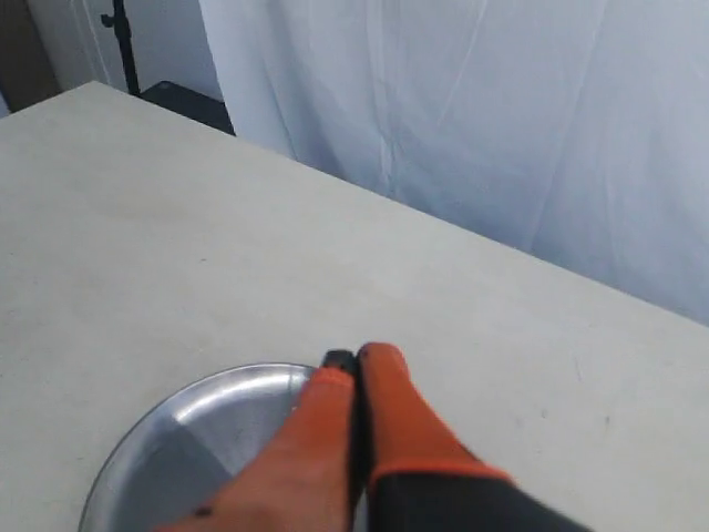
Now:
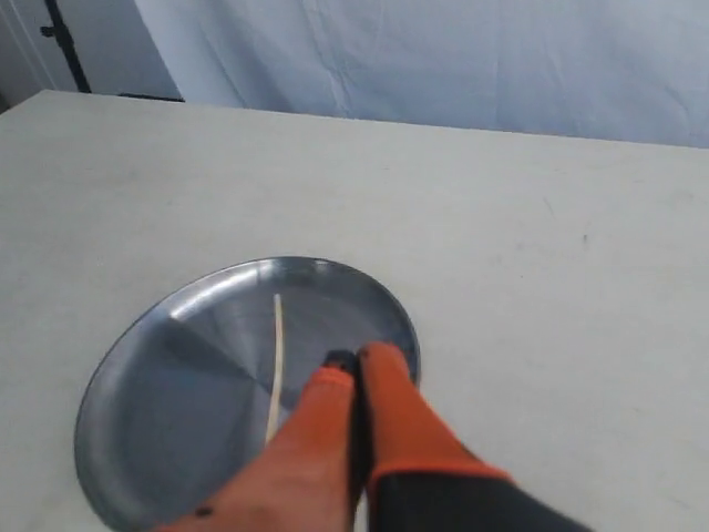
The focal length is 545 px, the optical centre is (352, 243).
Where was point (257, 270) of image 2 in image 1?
[275, 379]
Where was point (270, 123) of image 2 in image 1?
[313, 186]
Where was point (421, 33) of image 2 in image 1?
[483, 131]
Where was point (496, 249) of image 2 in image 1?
[518, 412]
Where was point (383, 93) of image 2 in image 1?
[430, 171]
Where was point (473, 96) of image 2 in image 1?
[520, 203]
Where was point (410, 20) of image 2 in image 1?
[475, 116]
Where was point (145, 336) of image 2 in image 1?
[152, 434]
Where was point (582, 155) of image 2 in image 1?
[619, 314]
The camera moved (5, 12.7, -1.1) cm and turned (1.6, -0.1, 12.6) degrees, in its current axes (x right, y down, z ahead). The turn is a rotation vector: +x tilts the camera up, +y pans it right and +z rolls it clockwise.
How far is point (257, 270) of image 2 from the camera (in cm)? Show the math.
Same point in image 1: (275, 379)
Lens distortion: small
With the camera's turn undone = (275, 379) rotated by (-1.6, 0.1, -12.6) degrees = (309, 409)
Parallax in y = 409 - 270 = 139 px
Pixels from centre = 409 - 243 = 166 px
Depth = (focal length * move down - pixels from centre * move ahead) / parallax = (545 * 12.7 - 166 * (-1.1)) / 139 = (6921.5 - (-182.6)) / 139 = 7104.1 / 139 = 51.1 cm
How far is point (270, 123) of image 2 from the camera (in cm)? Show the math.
Same point in image 1: (313, 186)
Lens distortion: small
With the camera's turn undone = (313, 186) rotated by (-1.6, 0.1, -12.6) degrees = (304, 211)
Parallax in y = 211 - 123 = 88 px
Pixels from centre = 211 - 243 = -32 px
Depth = (focal length * move down - pixels from centre * move ahead) / parallax = (545 * 12.7 - (-32) * (-1.1)) / 88 = (6921.5 - 35.2) / 88 = 6886.3 / 88 = 78.3 cm
